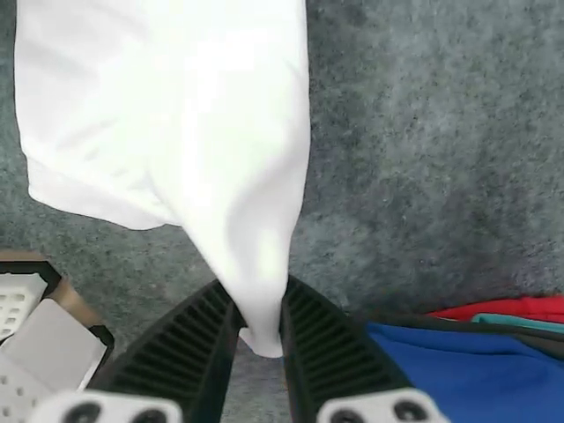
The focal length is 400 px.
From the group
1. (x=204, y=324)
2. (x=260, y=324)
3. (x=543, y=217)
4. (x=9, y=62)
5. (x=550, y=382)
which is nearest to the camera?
(x=204, y=324)

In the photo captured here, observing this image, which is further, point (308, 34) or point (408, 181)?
point (408, 181)

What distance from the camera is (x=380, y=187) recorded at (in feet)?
0.76

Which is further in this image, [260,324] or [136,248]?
[136,248]

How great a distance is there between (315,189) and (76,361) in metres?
0.16

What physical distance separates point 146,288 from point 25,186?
0.09m

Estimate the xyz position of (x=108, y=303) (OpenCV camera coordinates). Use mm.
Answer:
(-113, 57, 247)

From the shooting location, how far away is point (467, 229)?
0.25 meters

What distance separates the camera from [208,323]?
102 millimetres

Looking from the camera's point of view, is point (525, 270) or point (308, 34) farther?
point (525, 270)

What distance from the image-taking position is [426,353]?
0.673ft

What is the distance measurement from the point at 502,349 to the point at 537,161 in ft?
0.36

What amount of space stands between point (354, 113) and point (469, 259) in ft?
0.40

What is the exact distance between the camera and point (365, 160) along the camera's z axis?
22.5 centimetres

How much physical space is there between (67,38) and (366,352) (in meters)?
0.17

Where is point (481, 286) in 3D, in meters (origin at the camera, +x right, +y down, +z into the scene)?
(0.127, 0.050, 0.265)

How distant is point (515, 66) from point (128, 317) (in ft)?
0.88

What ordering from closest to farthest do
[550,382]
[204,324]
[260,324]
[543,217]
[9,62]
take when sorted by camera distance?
[204,324]
[260,324]
[9,62]
[550,382]
[543,217]

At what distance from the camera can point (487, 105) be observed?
0.716 feet

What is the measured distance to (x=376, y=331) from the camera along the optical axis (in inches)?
8.09

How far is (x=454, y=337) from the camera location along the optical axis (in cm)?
21.5

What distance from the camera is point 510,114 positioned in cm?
22.1

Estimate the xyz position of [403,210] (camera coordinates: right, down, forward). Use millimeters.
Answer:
(68, -1, 239)
